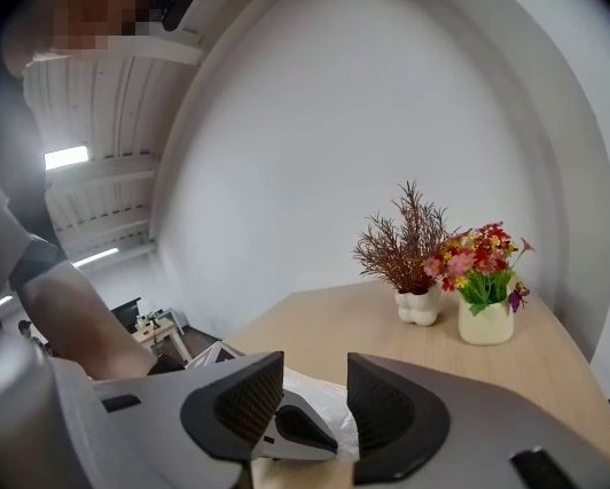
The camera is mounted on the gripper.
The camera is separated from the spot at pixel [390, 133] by 59 cm.
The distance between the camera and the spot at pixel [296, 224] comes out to 95 cm.
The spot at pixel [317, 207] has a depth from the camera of 86 cm.
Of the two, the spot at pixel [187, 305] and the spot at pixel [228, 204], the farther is the spot at pixel [187, 305].
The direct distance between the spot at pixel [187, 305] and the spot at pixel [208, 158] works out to 263 cm.
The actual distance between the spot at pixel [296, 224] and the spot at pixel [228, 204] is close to 67 cm.
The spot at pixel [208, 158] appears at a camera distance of 133 cm.
